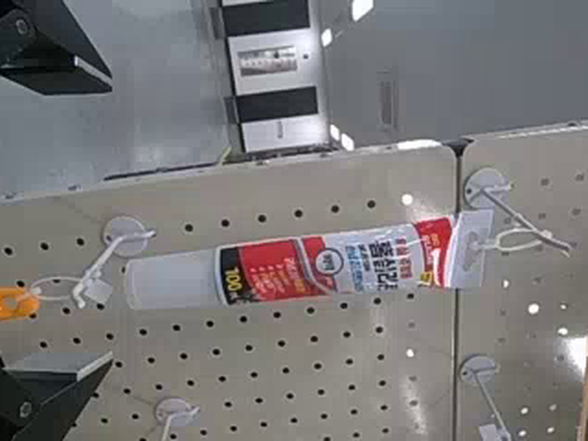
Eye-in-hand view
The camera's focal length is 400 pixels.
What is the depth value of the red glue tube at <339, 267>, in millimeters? 218 mm.
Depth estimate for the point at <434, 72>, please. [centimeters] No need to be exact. 63 cm.
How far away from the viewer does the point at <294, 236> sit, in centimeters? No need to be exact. 32 cm.
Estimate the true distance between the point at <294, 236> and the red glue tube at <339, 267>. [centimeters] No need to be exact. 11 cm.
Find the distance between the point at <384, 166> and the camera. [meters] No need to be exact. 0.31 m.
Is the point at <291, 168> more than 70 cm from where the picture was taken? No.
